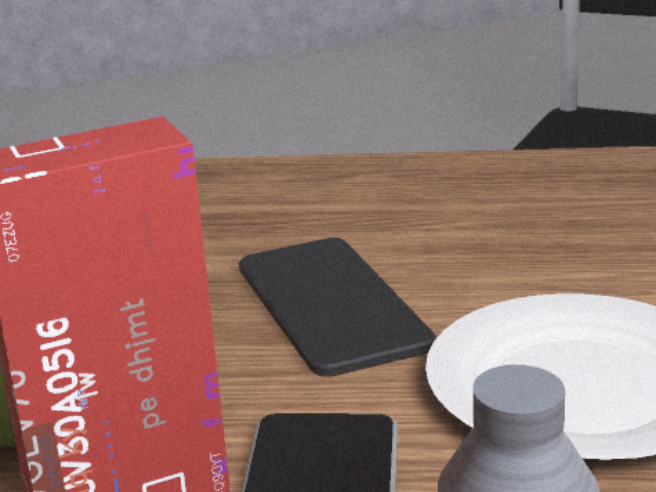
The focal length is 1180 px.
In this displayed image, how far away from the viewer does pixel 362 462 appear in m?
0.570

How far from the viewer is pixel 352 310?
706mm

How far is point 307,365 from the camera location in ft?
2.180

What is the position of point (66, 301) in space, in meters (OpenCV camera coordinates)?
(-0.108, 0.023, 0.486)

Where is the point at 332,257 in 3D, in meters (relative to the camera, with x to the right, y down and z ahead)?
(0.003, 0.008, 0.771)

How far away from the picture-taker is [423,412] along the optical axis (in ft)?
2.033

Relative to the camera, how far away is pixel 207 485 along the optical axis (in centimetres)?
55.2

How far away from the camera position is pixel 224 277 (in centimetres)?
77.3

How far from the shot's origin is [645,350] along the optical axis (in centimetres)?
65.3

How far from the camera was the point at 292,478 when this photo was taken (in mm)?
560

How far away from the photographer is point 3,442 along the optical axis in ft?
1.947

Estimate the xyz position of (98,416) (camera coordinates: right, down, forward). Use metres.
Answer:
(-0.100, 0.074, 0.513)
